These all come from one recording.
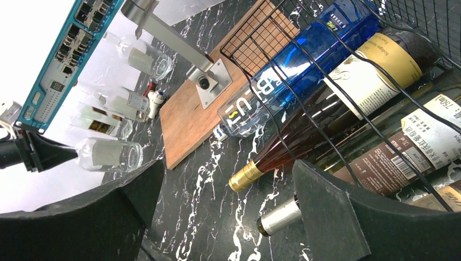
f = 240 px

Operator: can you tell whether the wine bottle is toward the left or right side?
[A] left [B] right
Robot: [B] right
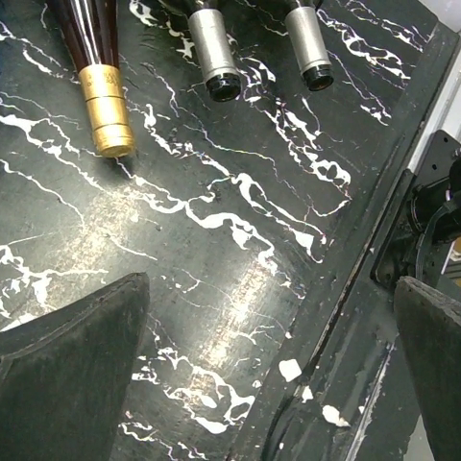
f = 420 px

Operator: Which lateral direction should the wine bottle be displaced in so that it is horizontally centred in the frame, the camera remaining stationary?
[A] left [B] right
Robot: [B] right
